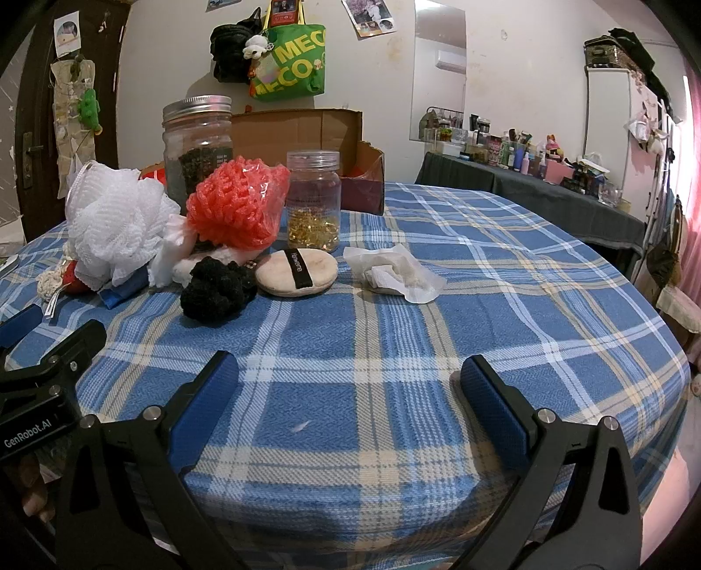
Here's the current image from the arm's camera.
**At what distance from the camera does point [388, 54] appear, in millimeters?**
985 mm.

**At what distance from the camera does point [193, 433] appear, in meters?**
0.064 m.

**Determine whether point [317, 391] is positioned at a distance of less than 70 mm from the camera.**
No.

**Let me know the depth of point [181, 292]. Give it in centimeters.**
15.4 cm.

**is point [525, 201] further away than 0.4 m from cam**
Yes.

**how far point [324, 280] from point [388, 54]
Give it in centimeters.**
140.7 cm.

